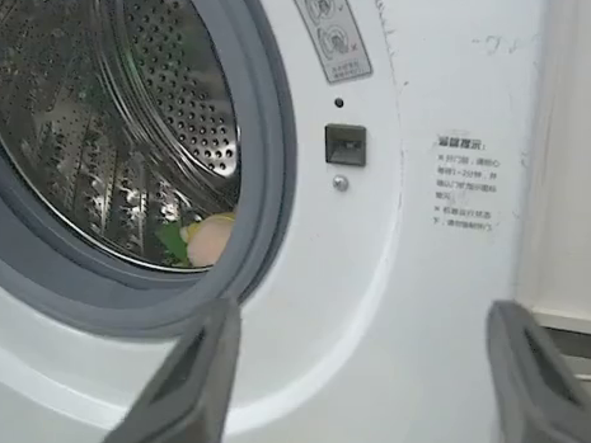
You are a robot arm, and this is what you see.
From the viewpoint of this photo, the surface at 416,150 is 303 millimeters away.
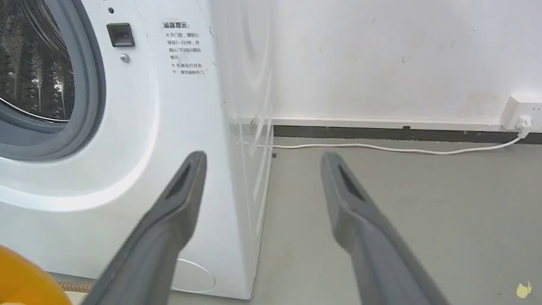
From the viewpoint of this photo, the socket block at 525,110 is 789 millimeters away.
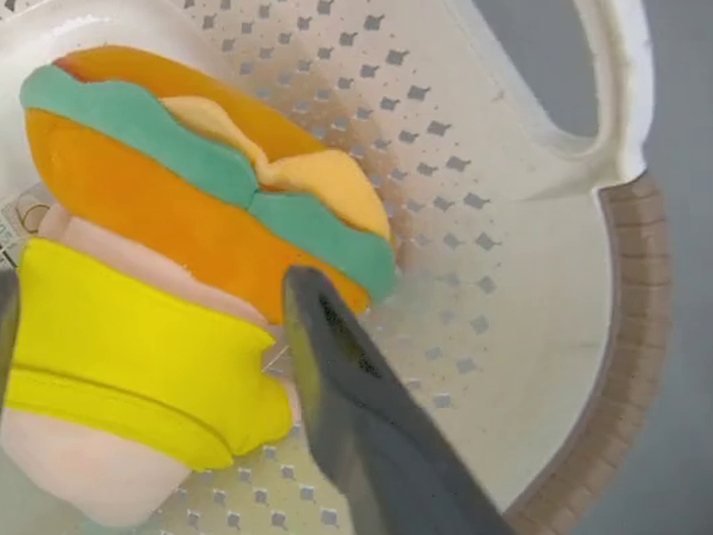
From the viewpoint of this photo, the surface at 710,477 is 420 millimeters away.
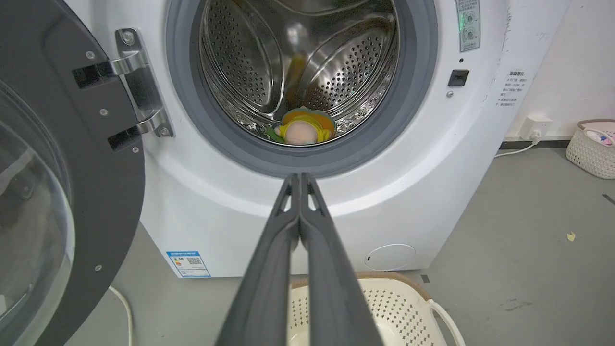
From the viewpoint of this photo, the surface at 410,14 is 264 millimeters away.
